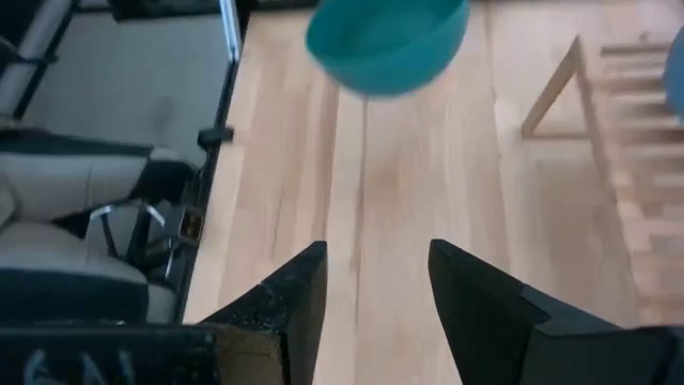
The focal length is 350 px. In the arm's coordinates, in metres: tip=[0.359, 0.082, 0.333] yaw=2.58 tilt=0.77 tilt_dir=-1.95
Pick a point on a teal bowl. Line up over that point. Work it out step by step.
Teal bowl: pixel (383, 43)
Going straight down, the gripper lands at: (400, 317)
Error right in the picture ~ 0.001 m
Error up in the picture ~ 0.238 m
Picture right, in the arm's axes = (cos(yaw), sin(yaw)) = (cos(2.58), sin(2.58)) = (-0.846, 0.533)
Picture up, in the arm's axes = (-sin(yaw), cos(yaw)) = (-0.533, -0.846)
Move = error right * picture right + error up * picture up = 0.001 * (-0.846, 0.533) + 0.238 * (-0.533, -0.846) = (-0.128, -0.201) m
New position = tip + move = (0.359, 0.082) + (-0.128, -0.201) = (0.231, -0.119) m
Length of the move = sqrt((-0.128)**2 + (-0.201)**2) = 0.238 m
Lined up before moving (within 0.02 m)? 0.238 >= 0.02, so no
